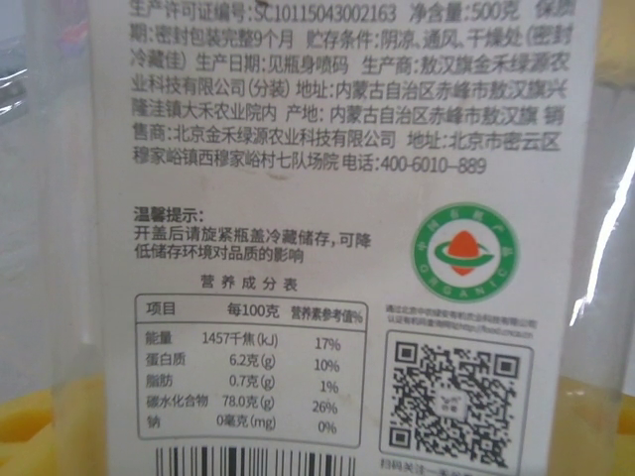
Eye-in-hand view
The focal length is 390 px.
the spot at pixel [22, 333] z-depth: 11 inches
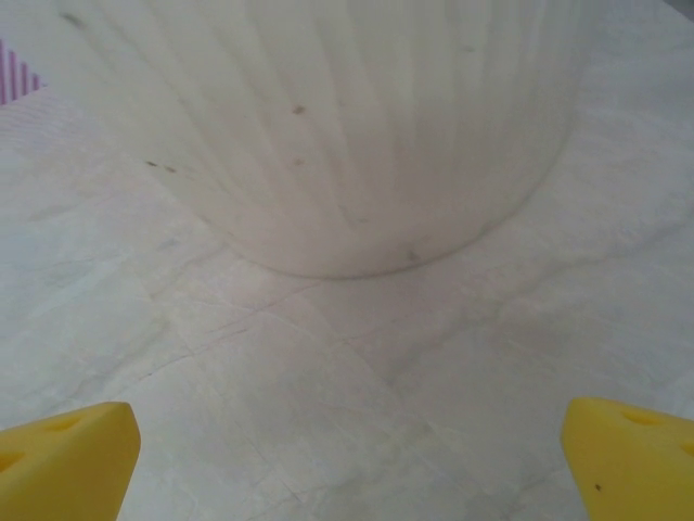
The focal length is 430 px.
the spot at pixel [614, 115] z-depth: 8 inches
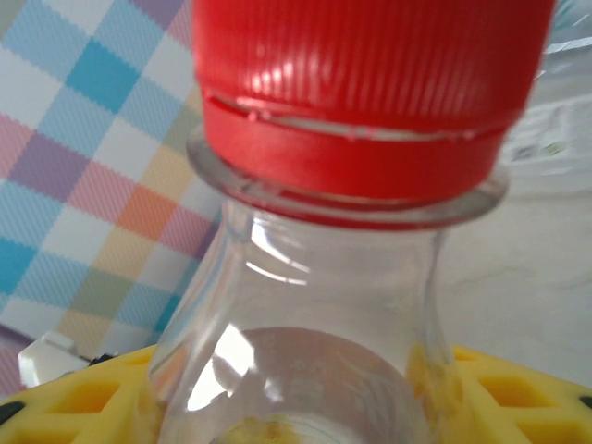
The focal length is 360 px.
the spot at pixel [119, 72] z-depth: 24 inches
